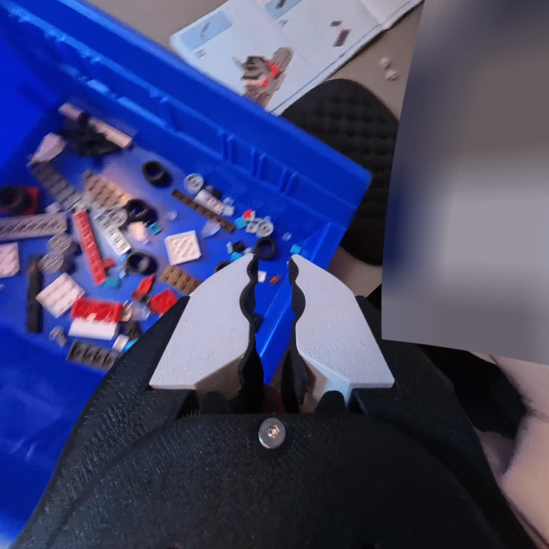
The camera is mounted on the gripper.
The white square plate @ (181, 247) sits 203 mm from the camera.
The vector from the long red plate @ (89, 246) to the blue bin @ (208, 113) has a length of 146 mm.
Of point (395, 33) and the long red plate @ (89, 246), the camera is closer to the long red plate @ (89, 246).
